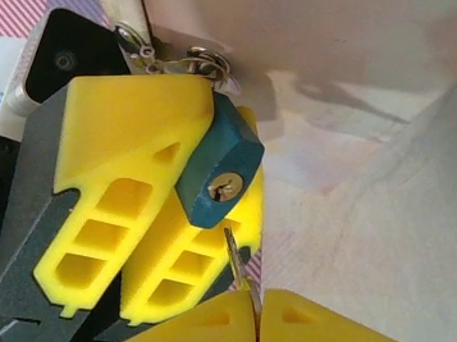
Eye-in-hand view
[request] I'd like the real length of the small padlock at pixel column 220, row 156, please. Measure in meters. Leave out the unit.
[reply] 0.03
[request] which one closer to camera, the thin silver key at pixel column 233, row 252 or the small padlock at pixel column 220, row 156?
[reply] small padlock
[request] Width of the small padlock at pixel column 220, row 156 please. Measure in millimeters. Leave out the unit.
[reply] 15
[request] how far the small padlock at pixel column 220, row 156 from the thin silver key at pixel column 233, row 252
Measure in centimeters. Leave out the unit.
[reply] 3
